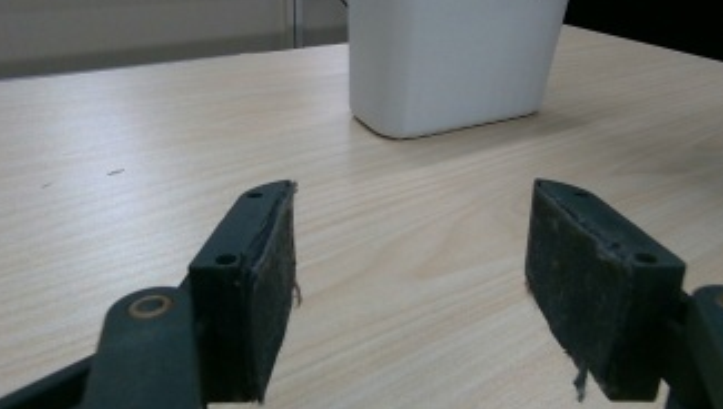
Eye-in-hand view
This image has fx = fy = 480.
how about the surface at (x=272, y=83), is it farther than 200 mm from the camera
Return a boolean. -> True
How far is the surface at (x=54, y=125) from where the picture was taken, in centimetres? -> 31.3
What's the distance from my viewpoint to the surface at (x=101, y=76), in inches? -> 15.7
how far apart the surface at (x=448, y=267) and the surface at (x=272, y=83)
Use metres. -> 0.260
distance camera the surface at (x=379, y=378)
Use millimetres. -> 158
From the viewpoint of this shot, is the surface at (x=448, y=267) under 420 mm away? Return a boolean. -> True
